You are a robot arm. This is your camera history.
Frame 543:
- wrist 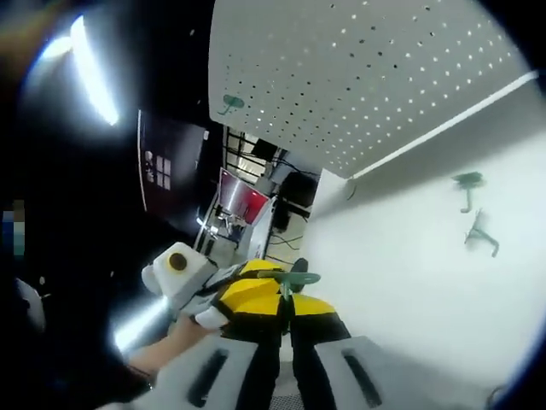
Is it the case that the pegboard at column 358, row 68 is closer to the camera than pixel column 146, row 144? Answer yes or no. Yes.
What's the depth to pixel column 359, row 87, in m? 0.19
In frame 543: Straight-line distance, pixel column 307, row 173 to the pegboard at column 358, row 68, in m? 2.38
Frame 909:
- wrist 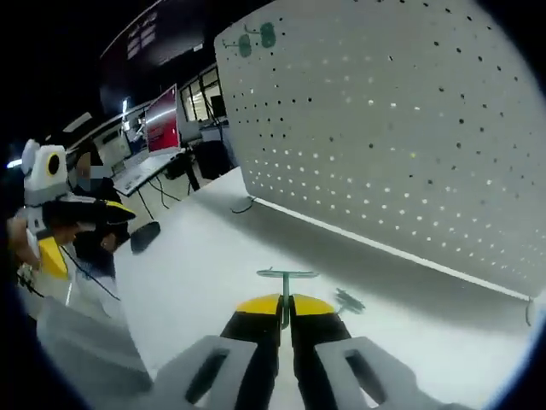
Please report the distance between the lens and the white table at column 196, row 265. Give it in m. 0.28
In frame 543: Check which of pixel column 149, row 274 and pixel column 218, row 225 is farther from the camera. pixel column 218, row 225
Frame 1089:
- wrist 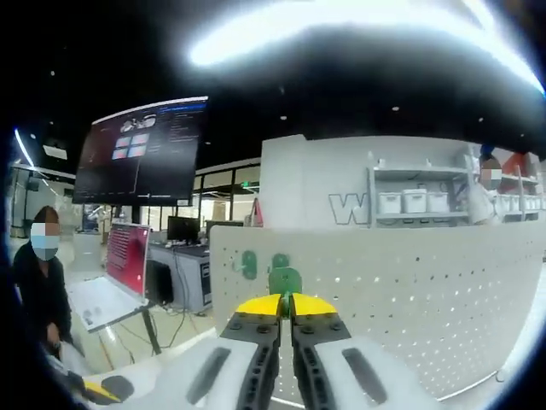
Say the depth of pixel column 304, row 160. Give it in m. 2.82
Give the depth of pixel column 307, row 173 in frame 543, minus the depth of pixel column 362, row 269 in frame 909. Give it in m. 2.28
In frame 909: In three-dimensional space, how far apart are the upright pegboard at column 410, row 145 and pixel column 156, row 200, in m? 3.11
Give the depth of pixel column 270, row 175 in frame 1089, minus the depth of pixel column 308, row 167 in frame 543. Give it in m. 0.48
